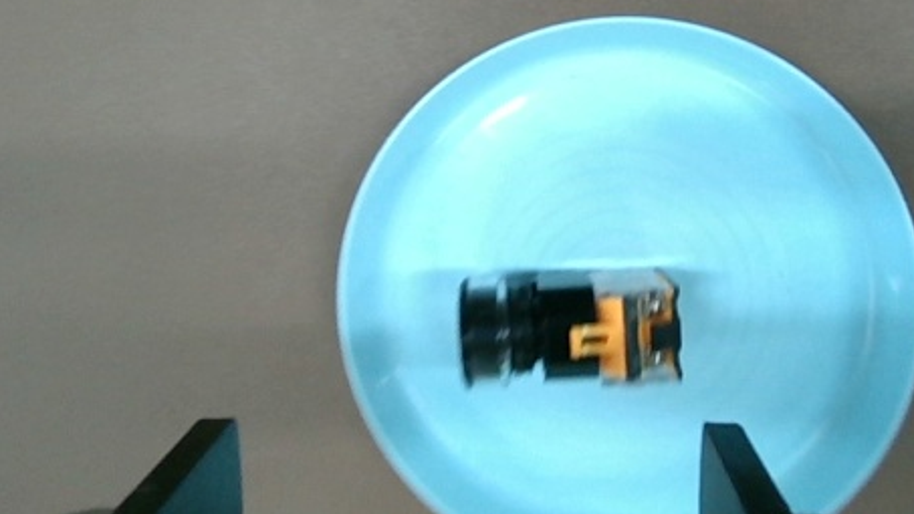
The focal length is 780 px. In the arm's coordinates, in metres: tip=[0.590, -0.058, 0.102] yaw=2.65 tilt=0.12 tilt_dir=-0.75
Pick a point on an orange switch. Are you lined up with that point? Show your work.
Orange switch: pixel (567, 329)
Going straight down, the gripper lands at: (511, 367)
Error right in the image ≈ 0.017 m
Error up in the image ≈ 0.011 m
Image right, in the arm's axes = (cos(yaw), sin(yaw)) = (cos(2.65), sin(2.65)) = (-0.882, 0.472)
Image up, in the arm's axes = (-sin(yaw), cos(yaw)) = (-0.472, -0.882)
Move = error right × image right + error up × image up = 0.017 × (-0.882, 0.472) + 0.011 × (-0.472, -0.882) = (-0.020, -0.002) m
Goal = tip + move = (0.590, -0.058) + (-0.020, -0.002) = (0.570, -0.060) m
Distance to move = √((-0.020)² + (-0.002)²) = 0.02010 m
Lined up (within 0.02 m)? 0.02010 ≥ 0.02, so no
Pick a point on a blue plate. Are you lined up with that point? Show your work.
Blue plate: pixel (533, 202)
Going straight down, the gripper lands at: (511, 367)
Error right in the image ≈ 0.004 m
Error up in the image ≈ 0.045 m
Image right, in the arm's axes = (cos(yaw), sin(yaw)) = (cos(2.65), sin(2.65)) = (-0.882, 0.472)
Image up, in the arm's axes = (-sin(yaw), cos(yaw)) = (-0.472, -0.882)
Move = error right × image right + error up × image up = 0.004 × (-0.882, 0.472) + 0.045 × (-0.472, -0.882) = (-0.025, -0.038) m
Goal = tip + move = (0.590, -0.058) + (-0.025, -0.038) = (0.565, -0.096) m
Distance to move = √((-0.025)² + (-0.038)²) = 0.045 m
Lined up (within 0.02 m)? 0.045 ≥ 0.02, so no
